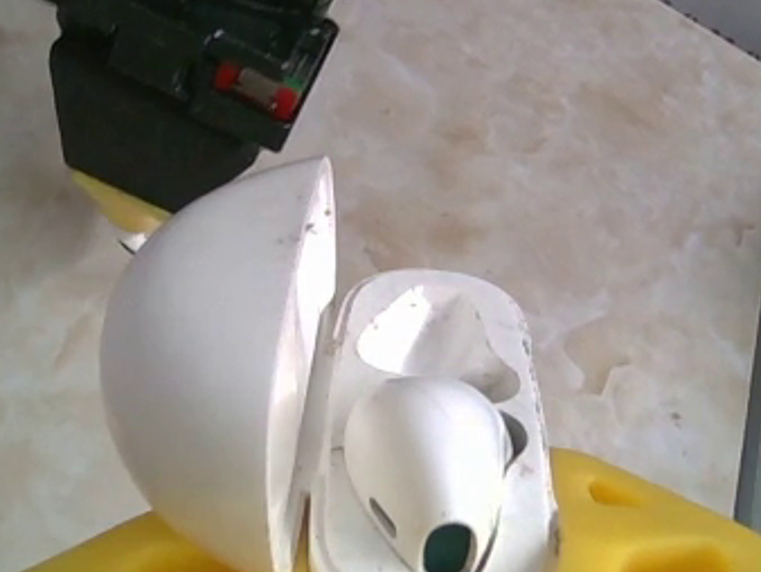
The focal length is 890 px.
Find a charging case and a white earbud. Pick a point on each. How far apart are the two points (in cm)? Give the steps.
Charging case: at (235, 379), depth ≈ 6.2 cm
White earbud: at (424, 438), depth ≈ 6.7 cm
Gap in the image plane ≈ 1.4 cm
Depth gap = 6.7 - 6.2 = 0.5 cm
Straight-line distance = sqrt(gap in the image plane^2 + depth gap^2) = sqrt(1.4^2 + 0.5^2) = 1.5 cm
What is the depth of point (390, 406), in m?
0.070
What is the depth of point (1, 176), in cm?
32.4
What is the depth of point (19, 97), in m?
0.353
